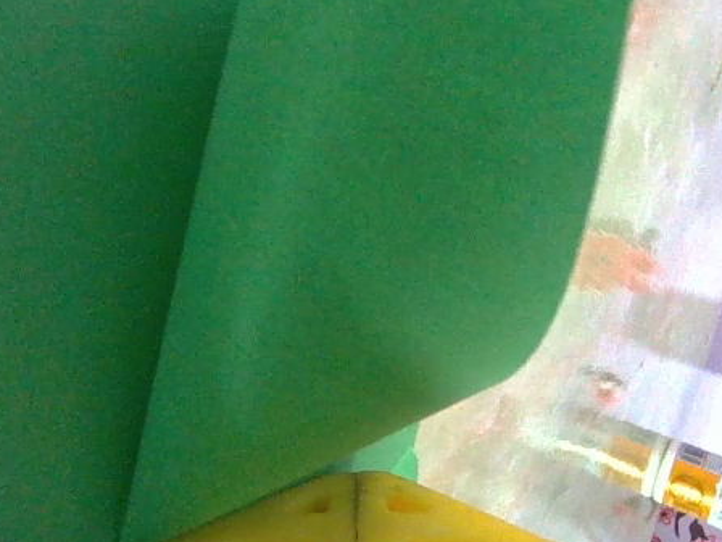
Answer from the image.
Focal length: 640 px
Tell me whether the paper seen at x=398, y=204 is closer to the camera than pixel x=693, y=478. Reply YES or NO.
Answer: YES.
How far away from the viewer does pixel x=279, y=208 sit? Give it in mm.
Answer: Roughly 63 millimeters.
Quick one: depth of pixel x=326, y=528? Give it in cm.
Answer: Roughly 7.3 centimeters.
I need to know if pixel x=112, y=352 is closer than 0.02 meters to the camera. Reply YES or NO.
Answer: NO.
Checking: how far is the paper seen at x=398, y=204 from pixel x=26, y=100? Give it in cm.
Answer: Roughly 3.5 centimeters.
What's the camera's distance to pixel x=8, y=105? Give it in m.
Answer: Roughly 0.047 meters.
